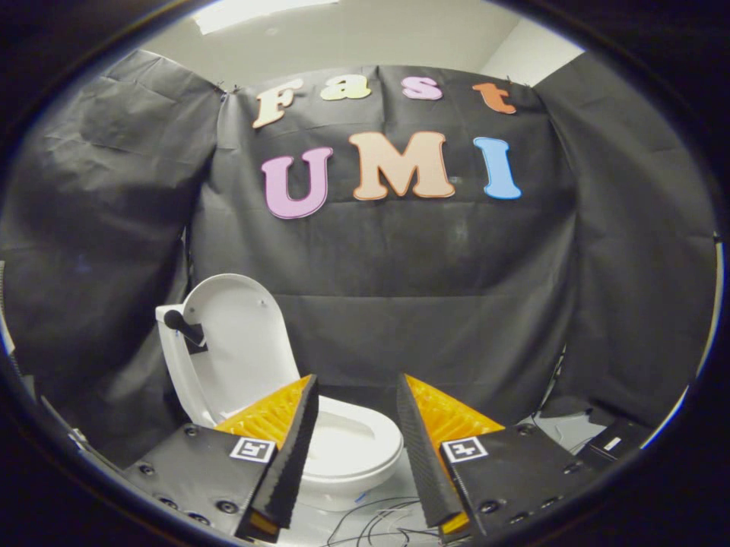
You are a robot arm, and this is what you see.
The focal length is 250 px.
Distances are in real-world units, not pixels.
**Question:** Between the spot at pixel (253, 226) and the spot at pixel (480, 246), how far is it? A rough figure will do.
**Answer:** approx 819 millimeters

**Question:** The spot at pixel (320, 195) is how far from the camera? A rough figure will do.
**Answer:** About 826 millimeters.

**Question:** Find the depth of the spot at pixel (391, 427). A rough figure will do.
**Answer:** It's about 423 millimeters away.

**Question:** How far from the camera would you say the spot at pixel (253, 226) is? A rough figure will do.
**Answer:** It's 881 millimeters away.

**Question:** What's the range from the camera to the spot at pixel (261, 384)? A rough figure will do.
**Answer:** Its depth is about 592 millimeters.

